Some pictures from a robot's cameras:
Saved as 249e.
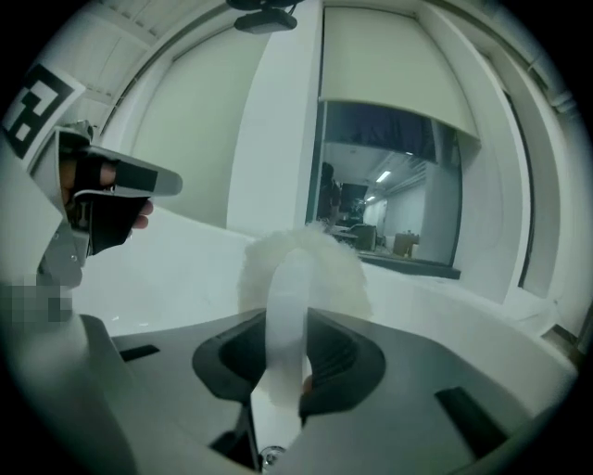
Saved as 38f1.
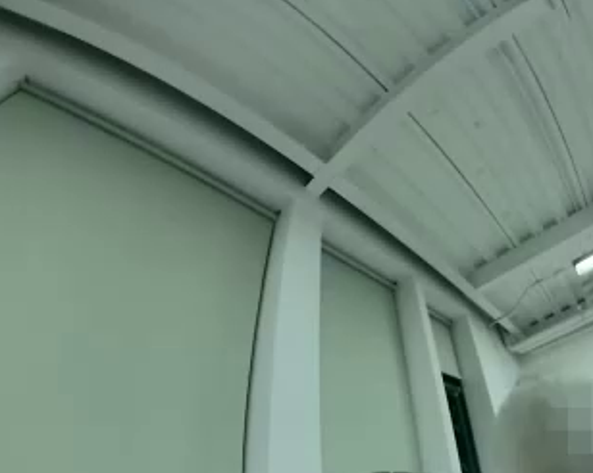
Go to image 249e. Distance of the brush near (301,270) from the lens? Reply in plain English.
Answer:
Seen from the camera, the brush near (301,270) lies at a depth of 10.4cm.
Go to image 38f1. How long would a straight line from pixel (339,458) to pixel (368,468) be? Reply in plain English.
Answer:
Pixel (368,468) lies at a distance from pixel (339,458) of about 16.7cm.
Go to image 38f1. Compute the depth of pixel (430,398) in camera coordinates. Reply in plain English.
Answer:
The distance between the lens and pixel (430,398) is 130.6cm.
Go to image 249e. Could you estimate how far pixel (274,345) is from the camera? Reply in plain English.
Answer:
The distance from the camera to pixel (274,345) comes out to 8.5cm.
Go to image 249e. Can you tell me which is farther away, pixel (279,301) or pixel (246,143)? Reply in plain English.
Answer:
Given pixel (279,301) and pixel (246,143), the farther one from the lens is pixel (246,143).
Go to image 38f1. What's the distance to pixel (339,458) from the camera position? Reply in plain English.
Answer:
The scene depth at pixel (339,458) is 93.7cm.
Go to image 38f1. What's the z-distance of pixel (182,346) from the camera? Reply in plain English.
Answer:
The distance from the camera to pixel (182,346) comes out to 98.2cm.
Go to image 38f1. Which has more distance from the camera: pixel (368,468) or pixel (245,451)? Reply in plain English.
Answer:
Ranking pixel (245,451) and pixel (368,468) by depth, the farther comes out as pixel (368,468).
